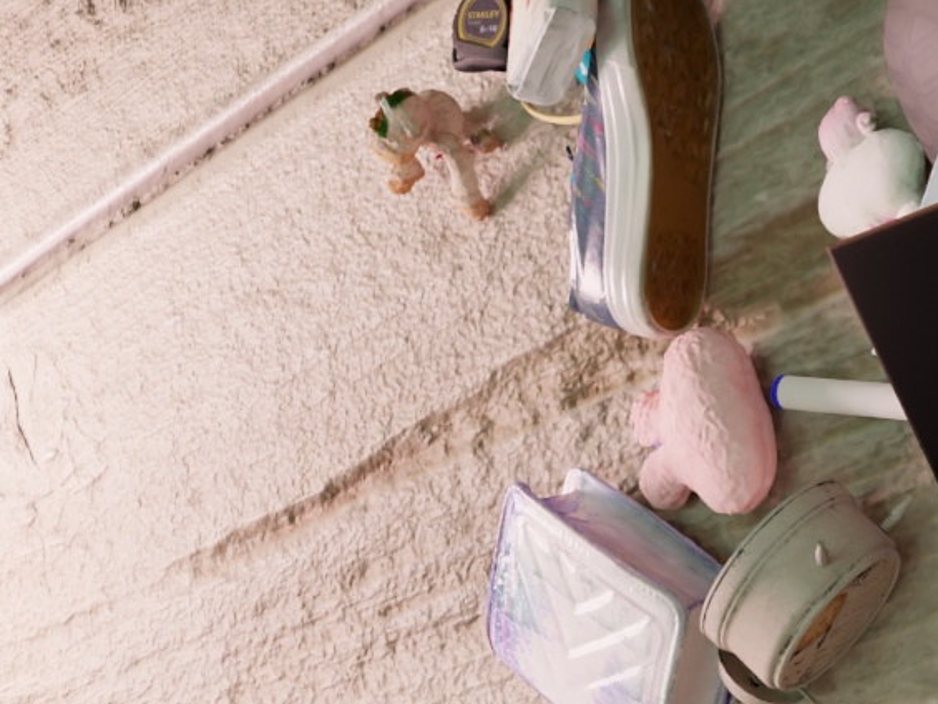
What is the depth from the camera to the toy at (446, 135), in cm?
101.4
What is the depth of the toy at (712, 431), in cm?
86.4
